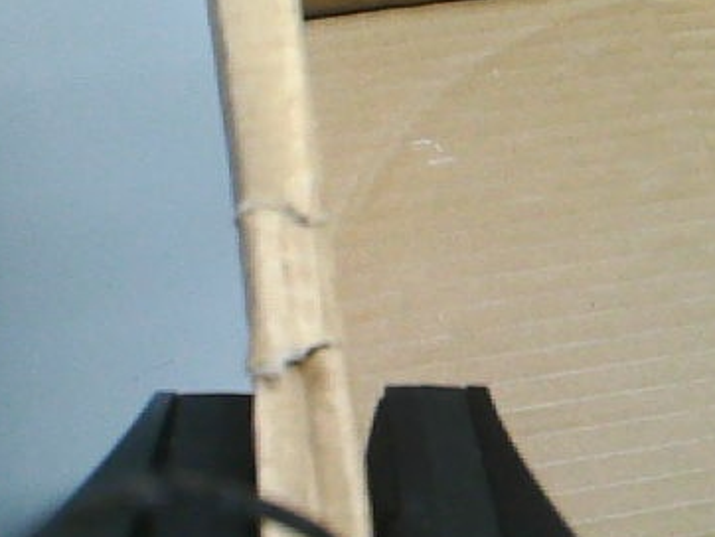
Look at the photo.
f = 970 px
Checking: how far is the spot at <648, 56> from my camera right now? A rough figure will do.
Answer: 34 cm
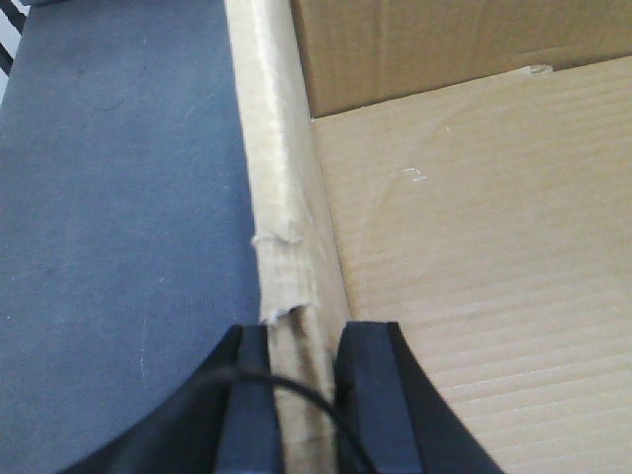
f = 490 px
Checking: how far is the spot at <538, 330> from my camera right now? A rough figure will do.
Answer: 27 cm
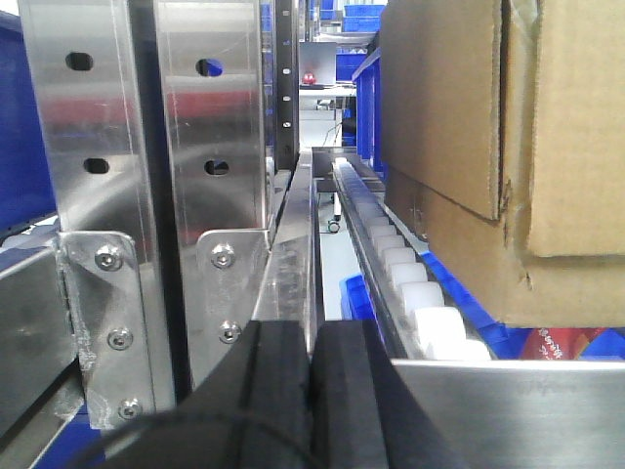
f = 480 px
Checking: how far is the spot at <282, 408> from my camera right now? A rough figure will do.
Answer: 8 cm
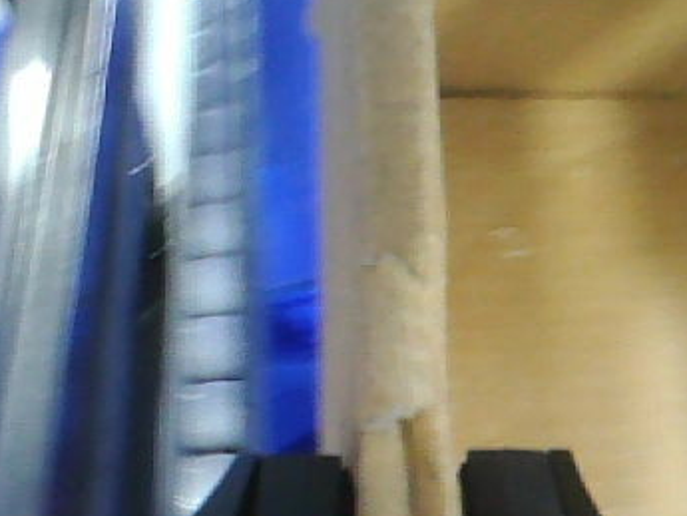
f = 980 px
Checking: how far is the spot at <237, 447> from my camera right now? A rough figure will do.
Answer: 41 cm
